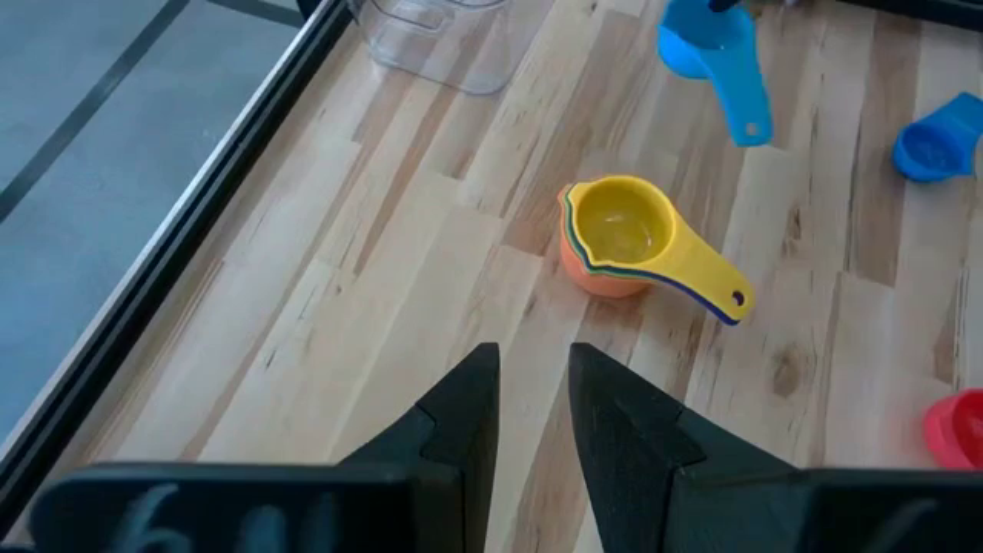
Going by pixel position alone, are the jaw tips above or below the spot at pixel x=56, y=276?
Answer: The jaw tips appear below the spot at pixel x=56, y=276 in the picture.
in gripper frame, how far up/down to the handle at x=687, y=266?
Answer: Shift 4.9 cm down.
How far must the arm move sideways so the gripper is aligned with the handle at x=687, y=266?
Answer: It's 11.8 cm right.
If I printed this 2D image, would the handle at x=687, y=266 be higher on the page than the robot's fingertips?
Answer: Yes.
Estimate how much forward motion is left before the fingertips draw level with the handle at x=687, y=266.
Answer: 22.0 cm in the pointing direction.
